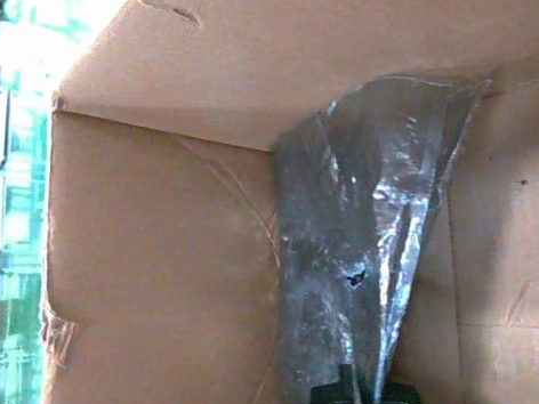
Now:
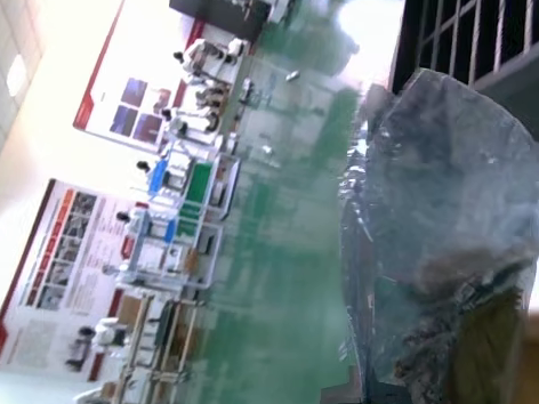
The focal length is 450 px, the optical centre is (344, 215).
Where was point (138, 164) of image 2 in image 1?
out of view
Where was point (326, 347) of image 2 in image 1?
hidden
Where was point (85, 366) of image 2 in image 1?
out of view
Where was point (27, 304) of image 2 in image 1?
out of view
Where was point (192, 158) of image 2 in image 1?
out of view
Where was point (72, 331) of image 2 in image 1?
out of view
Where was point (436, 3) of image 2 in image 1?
out of view
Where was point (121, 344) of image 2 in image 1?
out of view
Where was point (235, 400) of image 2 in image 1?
hidden
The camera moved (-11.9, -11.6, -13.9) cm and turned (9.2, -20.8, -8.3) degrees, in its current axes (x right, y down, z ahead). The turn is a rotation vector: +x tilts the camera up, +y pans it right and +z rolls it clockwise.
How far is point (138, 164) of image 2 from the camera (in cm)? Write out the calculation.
Same point in image 1: out of view, so can't triangulate
Depth by eye ~ 637.5 cm
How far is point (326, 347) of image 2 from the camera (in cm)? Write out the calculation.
Same point in image 1: hidden, so can't triangulate
Depth by eye ~ 269.2 cm
